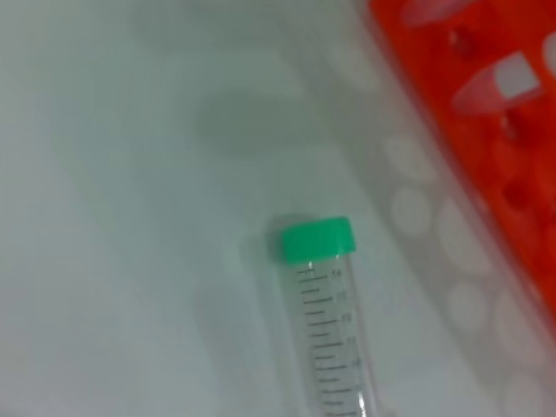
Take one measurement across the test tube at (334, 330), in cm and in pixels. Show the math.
Actual size: about 1.7 cm
Edges: (302, 336), (359, 327)
Size in pixels = sqrt((359 - 302)^2 + (336 - 327)^2) = 58 px
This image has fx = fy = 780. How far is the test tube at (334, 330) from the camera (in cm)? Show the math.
Distance = focal length * actual size / size in pixels = 780 * 1.7 / 58 = 22.9 cm
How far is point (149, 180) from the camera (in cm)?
21.5
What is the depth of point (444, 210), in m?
0.265
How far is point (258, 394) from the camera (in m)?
0.215
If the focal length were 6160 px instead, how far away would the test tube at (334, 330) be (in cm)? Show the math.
Distance = focal length * actual size / size in pixels = 6160 * 1.7 / 58 = 180.6 cm
